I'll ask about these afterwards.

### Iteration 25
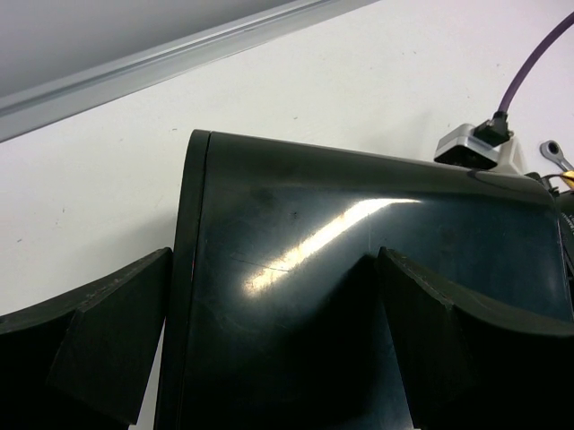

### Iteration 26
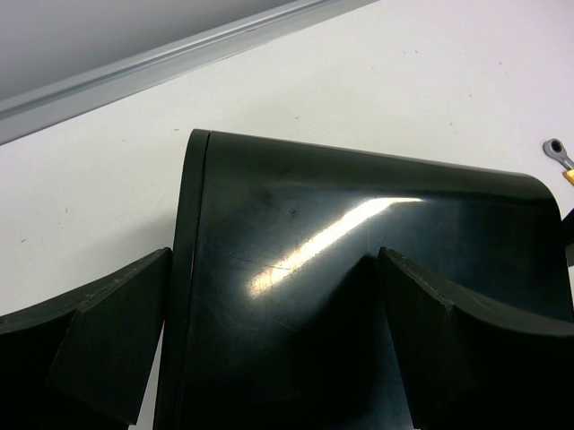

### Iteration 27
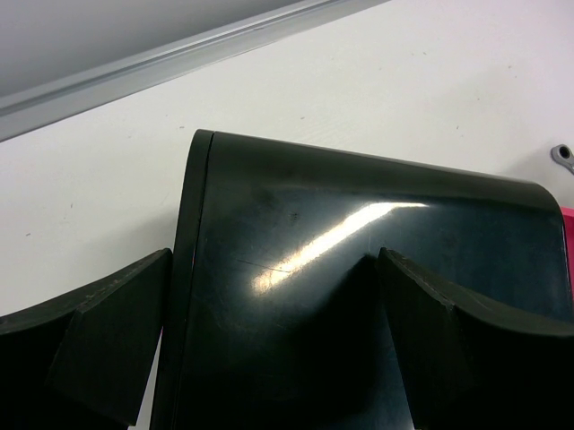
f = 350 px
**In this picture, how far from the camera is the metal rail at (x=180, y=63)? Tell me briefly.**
Around 34.0 cm.

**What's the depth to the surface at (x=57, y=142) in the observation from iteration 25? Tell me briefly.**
29.8 cm or so.

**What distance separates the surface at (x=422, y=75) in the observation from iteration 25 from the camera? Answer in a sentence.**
It's about 39.8 cm away.

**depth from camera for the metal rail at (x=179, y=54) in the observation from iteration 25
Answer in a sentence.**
Its depth is about 34.1 cm.

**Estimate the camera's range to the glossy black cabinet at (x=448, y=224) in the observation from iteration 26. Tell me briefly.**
Looks like 15.5 cm.

